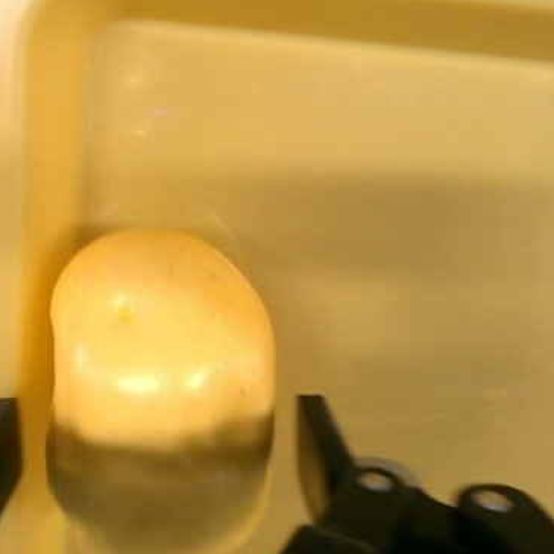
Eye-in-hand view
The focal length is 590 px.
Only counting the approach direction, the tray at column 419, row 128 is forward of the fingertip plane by 20 mm.
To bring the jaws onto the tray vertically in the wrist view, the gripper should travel 89 mm up.
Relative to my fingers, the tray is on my right.
